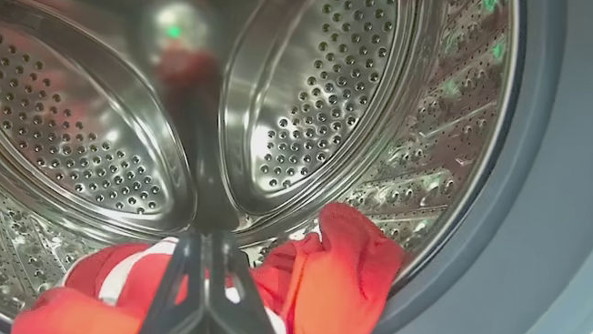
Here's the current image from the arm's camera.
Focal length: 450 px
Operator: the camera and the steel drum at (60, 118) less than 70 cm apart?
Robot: Yes
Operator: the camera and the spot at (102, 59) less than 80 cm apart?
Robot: Yes
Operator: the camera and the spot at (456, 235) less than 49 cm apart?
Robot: Yes
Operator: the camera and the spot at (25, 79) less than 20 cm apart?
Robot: No
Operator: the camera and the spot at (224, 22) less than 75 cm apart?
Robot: Yes
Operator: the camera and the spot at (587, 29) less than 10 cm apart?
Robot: No
